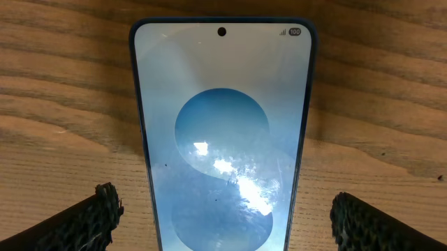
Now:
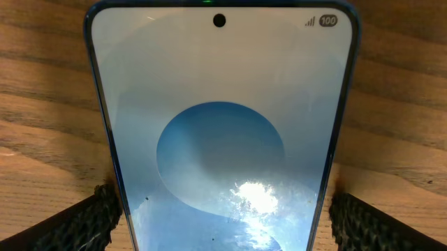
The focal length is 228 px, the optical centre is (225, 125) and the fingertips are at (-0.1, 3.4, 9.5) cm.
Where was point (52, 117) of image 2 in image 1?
[97, 102]
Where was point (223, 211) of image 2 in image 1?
[223, 175]
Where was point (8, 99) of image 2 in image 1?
[66, 88]
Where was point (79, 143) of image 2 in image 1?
[116, 123]
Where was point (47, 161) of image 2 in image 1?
[89, 137]
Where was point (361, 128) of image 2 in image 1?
[327, 110]
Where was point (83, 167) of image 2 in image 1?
[116, 142]
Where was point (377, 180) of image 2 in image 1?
[342, 153]
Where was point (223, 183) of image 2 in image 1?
[223, 153]
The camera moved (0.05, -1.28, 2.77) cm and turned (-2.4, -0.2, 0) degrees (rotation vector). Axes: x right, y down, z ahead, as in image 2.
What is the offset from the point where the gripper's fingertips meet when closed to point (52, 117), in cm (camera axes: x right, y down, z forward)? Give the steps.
In image 1: (97, 102)
Lens distortion: small
With the camera's turn undone = (97, 102) rotated by (2.4, 0.2, 0) degrees = (97, 92)
Disparity in x = 97 - 52 = 45 px
Pixels from centre = 97 - 225 = -128 px
Depth = (focal length * move right - pixels from centre * move ahead) / disparity = (228 * 0.05 - (-128) * 2.77) / 45 = (11.4 - (-354.56)) / 45 = 365.96 / 45 = 8.1 cm
Right of the camera = (x - centre x) * depth / focal length = (52 - 225) * 8.1 / 228 = -6.1 cm
Down from the camera = (y - centre y) * depth / focal length = (117 - 125) * 8.1 / 228 = -0.3 cm
Offset = (right, down, depth) - fingertips = (-6.1, -0.3, 8.1) - (-0.1, 3.4, 9.5) = (-6.0, -3.7, -1.4) cm
Between the fingers? no
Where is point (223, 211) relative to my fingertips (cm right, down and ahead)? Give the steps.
In image 1: (223, 175)
Lens distortion: small
With the camera's turn undone = (223, 175) rotated by (2.4, 0.2, 0) degrees = (224, 165)
Disparity in y = 165 - 211 = -46 px
Pixels from centre = 165 - 125 = 40 px
Depth = (focal length * move down - pixels from centre * move ahead) / disparity = (228 * (-1.28) - 40 * 2.77) / (-46) = (-291.84 - 110.8) / (-46) = -402.64 / (-46) = 8.8 cm
Right of the camera = (x - centre x) * depth / focal length = (223 - 225) * 8.8 / 228 = -0.1 cm
Down from the camera = (y - centre y) * depth / focal length = (211 - 125) * 8.8 / 228 = 3.3 cm
Offset = (right, down, depth) - fingertips = (-0.1, 3.3, 8.8) - (-0.1, 3.4, 9.5) = (0.0, -0.1, -0.7) cm
Between the fingers? yes
